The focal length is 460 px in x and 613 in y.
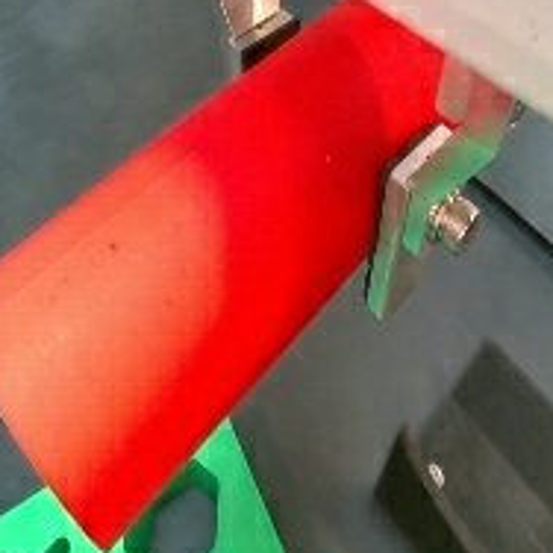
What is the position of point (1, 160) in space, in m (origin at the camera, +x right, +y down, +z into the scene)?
(-0.186, -0.059, 0.321)

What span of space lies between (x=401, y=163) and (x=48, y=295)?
0.080m

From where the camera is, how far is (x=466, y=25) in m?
0.070

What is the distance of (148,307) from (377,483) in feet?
0.765

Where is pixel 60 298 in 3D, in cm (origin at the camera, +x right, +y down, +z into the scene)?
(-4.0, 0.3, 8.7)

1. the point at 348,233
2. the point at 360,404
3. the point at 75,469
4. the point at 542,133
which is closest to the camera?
the point at 75,469

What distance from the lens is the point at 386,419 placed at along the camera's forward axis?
0.317 meters

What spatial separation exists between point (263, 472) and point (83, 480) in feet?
0.749

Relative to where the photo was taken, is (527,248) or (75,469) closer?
(75,469)

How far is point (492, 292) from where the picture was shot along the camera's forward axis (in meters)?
0.367

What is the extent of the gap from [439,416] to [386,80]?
236mm

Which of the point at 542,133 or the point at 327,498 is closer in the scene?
the point at 327,498

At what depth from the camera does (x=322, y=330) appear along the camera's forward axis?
0.352 metres

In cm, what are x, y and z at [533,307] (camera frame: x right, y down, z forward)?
(20.7, 1.9, 36.0)

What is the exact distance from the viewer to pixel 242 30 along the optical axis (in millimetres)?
141

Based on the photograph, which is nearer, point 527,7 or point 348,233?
point 527,7

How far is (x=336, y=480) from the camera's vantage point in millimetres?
298

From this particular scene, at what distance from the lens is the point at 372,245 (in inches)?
4.93

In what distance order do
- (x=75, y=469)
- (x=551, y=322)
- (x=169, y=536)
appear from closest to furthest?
(x=75, y=469) → (x=169, y=536) → (x=551, y=322)

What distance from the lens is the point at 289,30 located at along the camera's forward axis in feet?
0.474

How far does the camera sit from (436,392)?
326 mm

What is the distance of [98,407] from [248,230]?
0.131 feet

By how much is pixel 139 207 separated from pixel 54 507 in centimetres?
20.0
